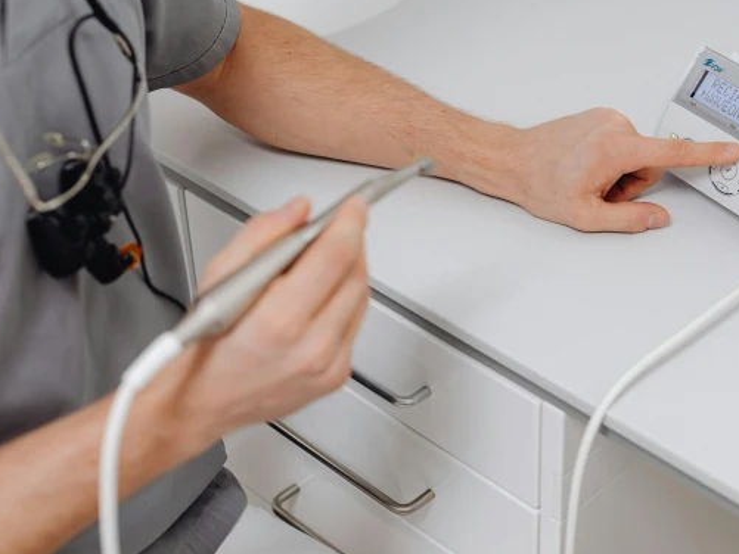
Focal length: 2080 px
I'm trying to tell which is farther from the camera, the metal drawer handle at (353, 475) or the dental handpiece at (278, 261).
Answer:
the metal drawer handle
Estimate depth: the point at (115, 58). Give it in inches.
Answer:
52.4 in
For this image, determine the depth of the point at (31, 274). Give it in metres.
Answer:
1.291 m
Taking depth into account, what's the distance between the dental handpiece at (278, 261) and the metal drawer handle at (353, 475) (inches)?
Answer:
17.6 in
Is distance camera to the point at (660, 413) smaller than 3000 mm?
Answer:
yes
